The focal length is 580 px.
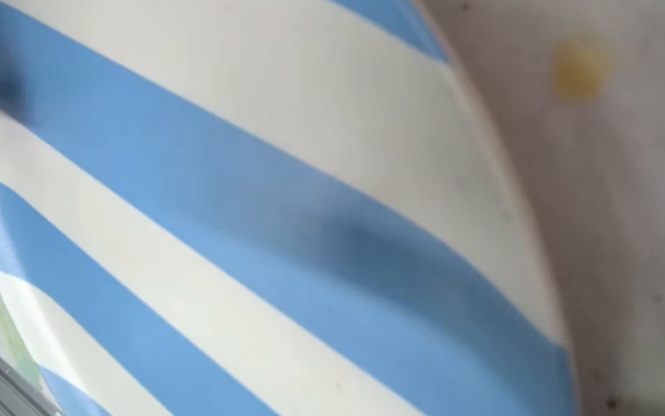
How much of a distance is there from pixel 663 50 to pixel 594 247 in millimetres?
27

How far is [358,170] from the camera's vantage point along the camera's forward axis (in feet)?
0.300

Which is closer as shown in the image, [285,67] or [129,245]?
[285,67]

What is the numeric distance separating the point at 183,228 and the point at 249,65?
1.85 inches

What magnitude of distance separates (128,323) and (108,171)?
0.046m

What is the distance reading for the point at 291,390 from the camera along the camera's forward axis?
129mm

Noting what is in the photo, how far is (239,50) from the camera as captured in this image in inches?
3.83

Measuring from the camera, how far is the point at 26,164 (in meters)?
0.164

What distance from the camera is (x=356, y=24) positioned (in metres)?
0.081

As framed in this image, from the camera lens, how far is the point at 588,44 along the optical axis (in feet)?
0.241

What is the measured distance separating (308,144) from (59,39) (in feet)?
0.244

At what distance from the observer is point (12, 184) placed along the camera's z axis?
0.174m

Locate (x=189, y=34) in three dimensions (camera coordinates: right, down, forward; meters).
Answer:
(-0.027, -0.030, 0.103)

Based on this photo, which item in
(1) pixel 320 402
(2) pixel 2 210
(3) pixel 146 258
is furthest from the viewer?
(2) pixel 2 210

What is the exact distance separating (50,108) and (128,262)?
0.142 ft

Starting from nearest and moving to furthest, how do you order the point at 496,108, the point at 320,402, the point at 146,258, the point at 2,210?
the point at 496,108, the point at 320,402, the point at 146,258, the point at 2,210

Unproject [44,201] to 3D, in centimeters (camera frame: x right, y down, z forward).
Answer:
(-8.7, -0.2, 16.6)

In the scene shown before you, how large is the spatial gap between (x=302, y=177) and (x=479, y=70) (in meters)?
0.034

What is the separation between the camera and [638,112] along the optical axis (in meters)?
0.074

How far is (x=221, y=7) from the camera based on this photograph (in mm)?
95

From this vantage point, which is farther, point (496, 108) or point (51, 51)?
point (51, 51)

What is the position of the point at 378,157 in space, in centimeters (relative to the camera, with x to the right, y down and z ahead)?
(0.6, -0.7, 8.8)

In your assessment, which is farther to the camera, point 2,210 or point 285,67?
point 2,210
